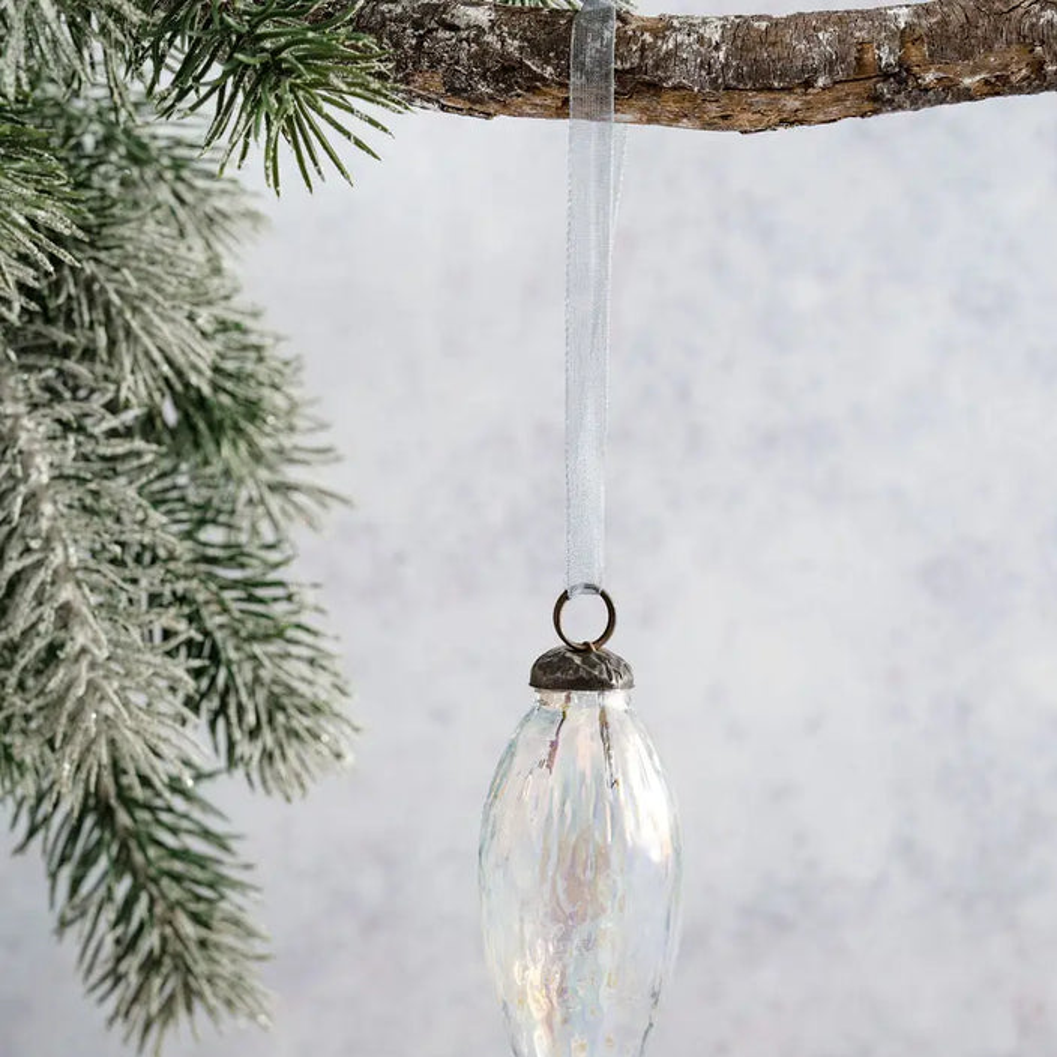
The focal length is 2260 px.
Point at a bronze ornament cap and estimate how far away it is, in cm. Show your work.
Position in the image: (580, 671)
Edge pixels: (530, 670), (632, 671)
Apparent size = sqrt((632 - 530)^2 + (671 - 670)^2) = 102 px
Actual size: about 2.2 cm
Depth = focal length * actual size / apparent size = 2260 * 2.2 / 102 = 48.7 cm
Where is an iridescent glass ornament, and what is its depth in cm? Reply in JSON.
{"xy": [578, 883], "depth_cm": 47.5}
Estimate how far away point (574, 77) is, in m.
0.44
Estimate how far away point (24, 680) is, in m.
0.54
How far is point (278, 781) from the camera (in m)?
0.60
